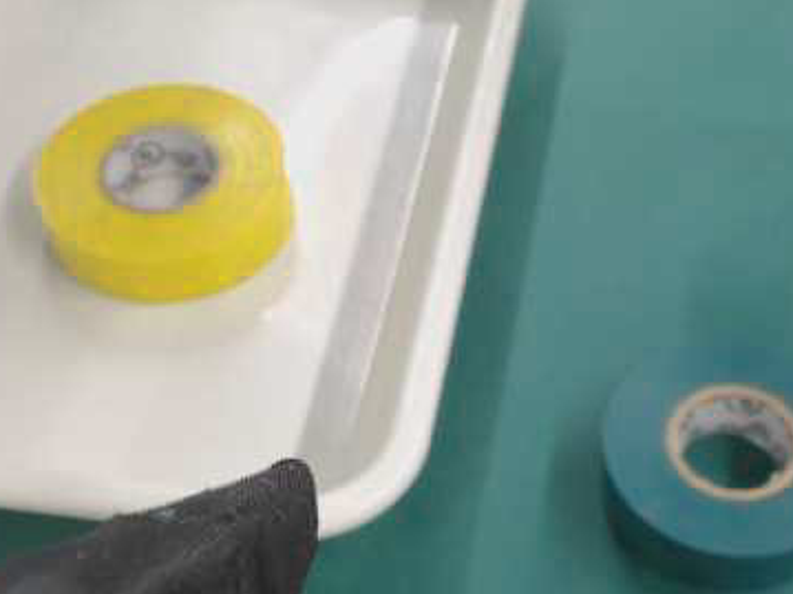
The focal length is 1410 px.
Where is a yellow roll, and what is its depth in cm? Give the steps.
Pixel: (162, 193)
Opposite edges: (42, 215), (283, 171)
Apparent size = √((283 − 42)² + (215 − 171)²) = 245 px
Actual size ≈ 7.1 cm
Distance from the camera = focal length × actual size / apparent size = 1410 × 7.1 / 245 = 40.9 cm
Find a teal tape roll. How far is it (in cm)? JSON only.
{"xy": [707, 531], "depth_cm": 36.1}
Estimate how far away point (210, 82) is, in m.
0.48
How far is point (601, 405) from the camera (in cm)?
40.6
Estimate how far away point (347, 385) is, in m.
0.41
